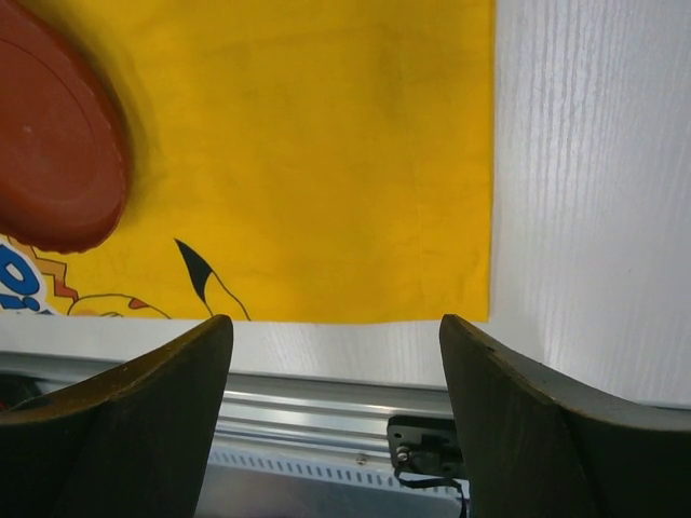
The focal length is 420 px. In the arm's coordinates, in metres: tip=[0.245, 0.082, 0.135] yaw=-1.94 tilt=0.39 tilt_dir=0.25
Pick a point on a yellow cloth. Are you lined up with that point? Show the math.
Yellow cloth: pixel (313, 134)
Where the gripper would land: (385, 191)
Gap right in the image ~ -0.043 m
Gap up in the image ~ 0.031 m
Image right, in the arm's axes = (cos(yaw), sin(yaw)) = (cos(-1.94), sin(-1.94)) = (-0.361, -0.933)
Image up, in the arm's axes = (-sin(yaw), cos(yaw)) = (0.933, -0.361)
Move = gap right * image right + gap up * image up = -0.043 * (-0.361, -0.933) + 0.031 * (0.933, -0.361) = (0.044, 0.029) m
Target = tip + move = (0.245, 0.082) + (0.044, 0.029) = (0.289, 0.111) m
Distance to move = sqrt(0.044**2 + 0.029**2) = 0.053 m
Lined up (within 0.02 m)? 0.053 >= 0.02, so no
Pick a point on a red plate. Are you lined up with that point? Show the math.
Red plate: pixel (63, 142)
Where the gripper would land: (385, 191)
Gap right in the image ~ -0.216 m
Gap up in the image ~ 0.014 m
Image right, in the arm's axes = (cos(yaw), sin(yaw)) = (cos(-1.94), sin(-1.94)) = (-0.361, -0.933)
Image up, in the arm's axes = (-sin(yaw), cos(yaw)) = (0.933, -0.361)
Move = gap right * image right + gap up * image up = -0.216 * (-0.361, -0.933) + 0.014 * (0.933, -0.361) = (0.091, 0.196) m
Target = tip + move = (0.245, 0.082) + (0.091, 0.196) = (0.336, 0.278) m
Distance to move = sqrt(0.091**2 + 0.196**2) = 0.216 m
Lined up (within 0.02 m)? 0.216 >= 0.02, so no
